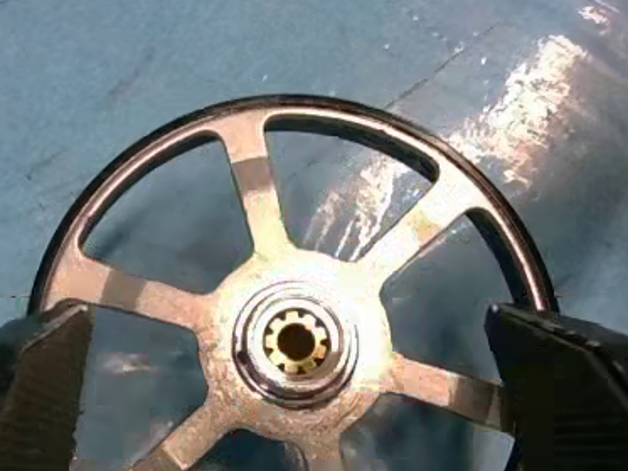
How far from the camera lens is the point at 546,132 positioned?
0.17 m

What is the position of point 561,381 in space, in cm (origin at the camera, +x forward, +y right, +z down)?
(8.6, 3.1, 1.8)

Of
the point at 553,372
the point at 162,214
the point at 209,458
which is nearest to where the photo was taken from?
the point at 553,372

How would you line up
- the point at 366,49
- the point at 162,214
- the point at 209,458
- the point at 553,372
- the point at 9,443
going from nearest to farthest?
the point at 9,443, the point at 553,372, the point at 209,458, the point at 162,214, the point at 366,49

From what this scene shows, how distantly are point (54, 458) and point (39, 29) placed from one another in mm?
106

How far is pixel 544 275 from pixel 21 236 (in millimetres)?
94

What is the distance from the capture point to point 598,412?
0.255 feet

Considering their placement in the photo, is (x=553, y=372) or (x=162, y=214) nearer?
(x=553, y=372)

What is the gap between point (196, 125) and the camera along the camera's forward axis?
106 mm

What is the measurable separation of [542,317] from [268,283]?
0.04 metres

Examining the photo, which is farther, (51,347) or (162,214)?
(162,214)

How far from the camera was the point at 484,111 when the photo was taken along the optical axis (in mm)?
167

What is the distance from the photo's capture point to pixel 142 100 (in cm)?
14.5

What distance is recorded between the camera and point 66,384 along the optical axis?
8.8 cm

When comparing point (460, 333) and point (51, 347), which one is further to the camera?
point (460, 333)

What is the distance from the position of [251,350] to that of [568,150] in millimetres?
105

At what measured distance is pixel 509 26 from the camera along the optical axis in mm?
185

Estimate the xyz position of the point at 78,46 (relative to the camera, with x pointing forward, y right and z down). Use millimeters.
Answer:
(148, -54, -43)

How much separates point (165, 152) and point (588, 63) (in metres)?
0.13

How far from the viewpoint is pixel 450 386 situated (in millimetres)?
99

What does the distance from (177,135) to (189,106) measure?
4.3 cm

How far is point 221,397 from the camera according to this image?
0.10 m

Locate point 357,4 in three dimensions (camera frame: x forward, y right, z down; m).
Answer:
(0.175, 0.011, -0.059)
